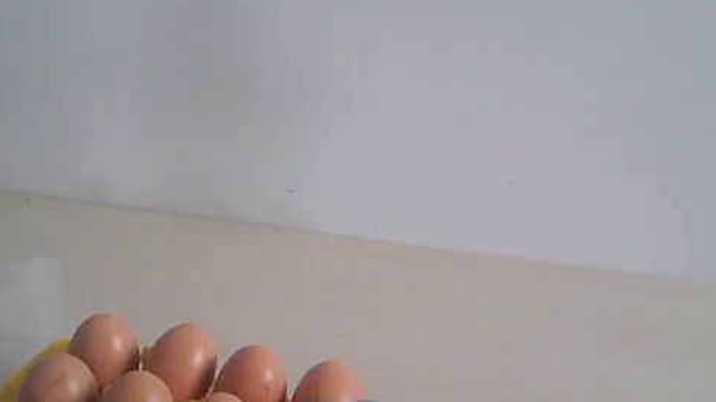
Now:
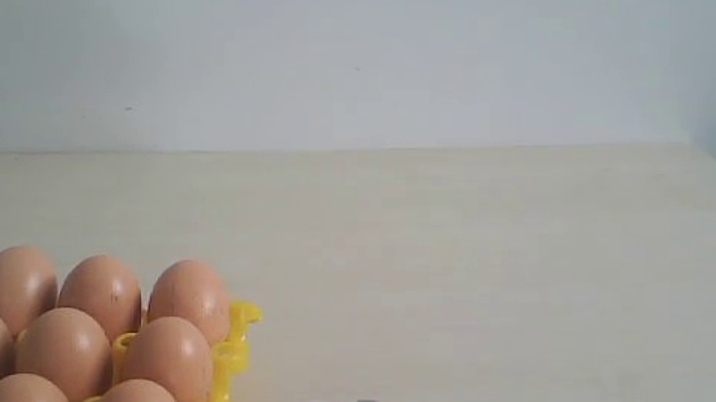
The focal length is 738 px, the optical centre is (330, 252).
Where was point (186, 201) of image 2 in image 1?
[331, 286]
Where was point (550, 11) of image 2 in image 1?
[715, 151]
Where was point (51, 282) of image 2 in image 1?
[213, 361]
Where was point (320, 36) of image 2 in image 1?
[479, 149]
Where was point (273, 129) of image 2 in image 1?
[421, 226]
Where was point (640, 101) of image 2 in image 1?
out of view
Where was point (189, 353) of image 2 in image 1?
out of view
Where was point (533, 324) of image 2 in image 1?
out of view
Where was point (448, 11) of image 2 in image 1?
[609, 140]
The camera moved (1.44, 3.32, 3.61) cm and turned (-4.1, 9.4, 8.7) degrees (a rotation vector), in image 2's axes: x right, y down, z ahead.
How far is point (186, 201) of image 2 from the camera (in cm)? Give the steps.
Match in image 1: (331, 286)
Lens distortion: small
Without the rotation = (331, 286) rotated by (4.1, -9.4, -8.7) degrees = (211, 242)
Shift in y = 242 - 201 = 41 px
Pixels from centre = 242 - 252 = -10 px
Depth = (focal length * move down - pixels from centre * move ahead) / shift = (738 * 3.32 - (-10) * 3.61) / 41 = (2450.16 - (-36.1)) / 41 = 2486.26 / 41 = 60.6 cm
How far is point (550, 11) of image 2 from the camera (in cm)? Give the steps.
Match in image 1: (715, 151)
Lens distortion: small
Without the rotation = (715, 151) rotated by (4.1, -9.4, -8.7) degrees = (555, 60)
Shift in y = 60 - 11 = 49 px
Pixels from centre = 60 - 252 = -192 px
Depth = (focal length * move down - pixels from centre * move ahead) / shift = (738 * 3.32 - (-192) * 3.61) / 49 = (2450.16 - (-693.12)) / 49 = 3143.28 / 49 = 64.1 cm
